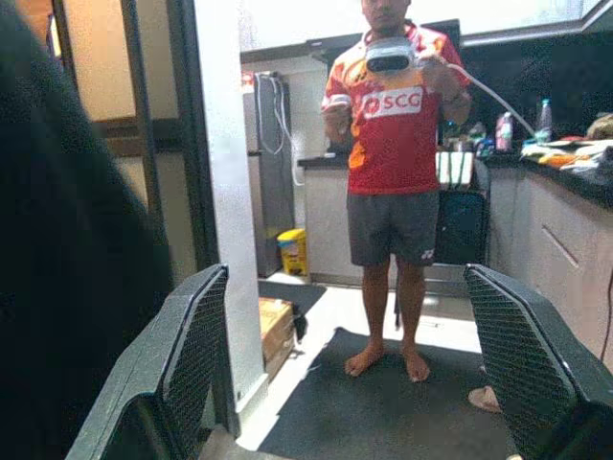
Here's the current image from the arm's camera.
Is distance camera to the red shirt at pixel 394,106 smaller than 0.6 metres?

no

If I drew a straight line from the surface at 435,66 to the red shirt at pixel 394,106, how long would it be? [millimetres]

approximately 165 millimetres

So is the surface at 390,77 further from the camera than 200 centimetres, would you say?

no

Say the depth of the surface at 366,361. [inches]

approximately 56.9 inches

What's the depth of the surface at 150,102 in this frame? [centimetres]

approximately 93.9 centimetres

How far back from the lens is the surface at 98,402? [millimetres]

approximately 67 millimetres

